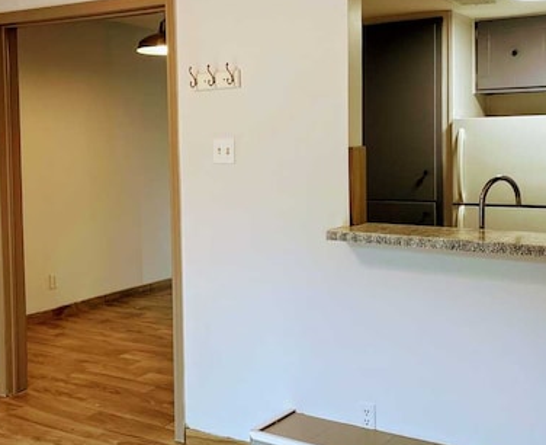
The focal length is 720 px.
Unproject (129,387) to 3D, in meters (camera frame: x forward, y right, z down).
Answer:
(4.17, -0.82, 0.94)

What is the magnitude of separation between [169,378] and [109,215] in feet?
7.50

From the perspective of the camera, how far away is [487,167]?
174 inches

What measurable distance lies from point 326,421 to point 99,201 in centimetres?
369

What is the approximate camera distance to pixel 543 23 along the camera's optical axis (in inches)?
181

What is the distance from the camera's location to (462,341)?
105 inches

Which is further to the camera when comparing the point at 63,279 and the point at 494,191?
the point at 63,279

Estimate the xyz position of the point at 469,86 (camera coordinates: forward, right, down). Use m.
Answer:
(4.88, 1.36, -0.94)

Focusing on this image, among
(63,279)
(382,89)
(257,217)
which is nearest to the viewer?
(257,217)

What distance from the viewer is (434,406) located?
2.76 m

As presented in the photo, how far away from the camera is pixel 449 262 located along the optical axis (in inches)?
105

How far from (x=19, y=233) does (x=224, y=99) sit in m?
1.62

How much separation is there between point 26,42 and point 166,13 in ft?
8.22

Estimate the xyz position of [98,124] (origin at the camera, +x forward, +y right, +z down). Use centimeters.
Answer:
(603, -148, -83)

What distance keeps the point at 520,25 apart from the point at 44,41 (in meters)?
3.50

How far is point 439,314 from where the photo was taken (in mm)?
2715

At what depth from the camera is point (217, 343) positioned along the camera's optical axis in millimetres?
3274

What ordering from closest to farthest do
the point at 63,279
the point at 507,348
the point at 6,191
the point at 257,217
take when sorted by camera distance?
the point at 507,348 → the point at 257,217 → the point at 6,191 → the point at 63,279

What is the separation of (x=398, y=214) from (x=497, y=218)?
2.29ft

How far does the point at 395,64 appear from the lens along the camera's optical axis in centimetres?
477

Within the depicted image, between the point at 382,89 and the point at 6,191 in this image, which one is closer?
the point at 6,191

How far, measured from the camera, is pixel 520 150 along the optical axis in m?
4.27

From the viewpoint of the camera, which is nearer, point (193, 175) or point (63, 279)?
point (193, 175)
